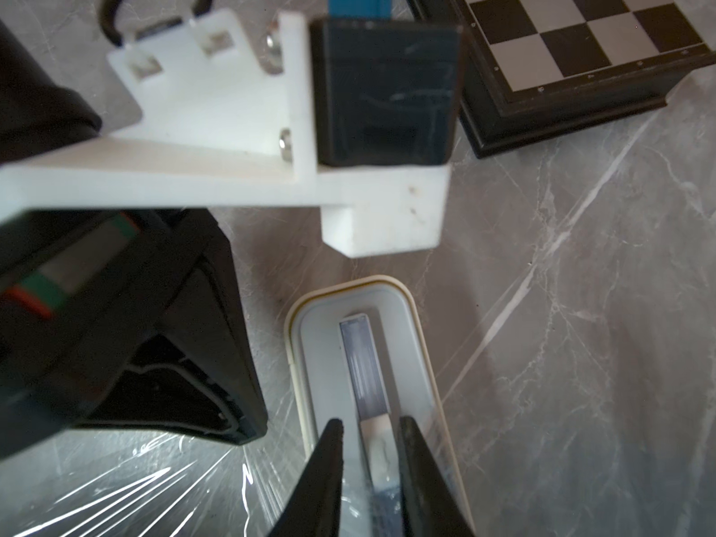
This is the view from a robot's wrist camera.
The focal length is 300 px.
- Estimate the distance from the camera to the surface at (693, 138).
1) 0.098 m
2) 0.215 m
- 2) 0.215 m
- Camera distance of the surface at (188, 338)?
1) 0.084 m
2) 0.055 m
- 1) 0.084 m
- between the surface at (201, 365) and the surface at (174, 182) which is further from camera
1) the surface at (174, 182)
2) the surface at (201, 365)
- 2) the surface at (201, 365)
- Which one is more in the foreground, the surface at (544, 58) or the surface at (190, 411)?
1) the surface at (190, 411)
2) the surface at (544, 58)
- 1) the surface at (190, 411)
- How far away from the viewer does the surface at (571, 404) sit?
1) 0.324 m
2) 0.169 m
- 2) 0.169 m
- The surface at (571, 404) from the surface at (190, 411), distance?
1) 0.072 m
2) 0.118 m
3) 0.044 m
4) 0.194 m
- 4) 0.194 m
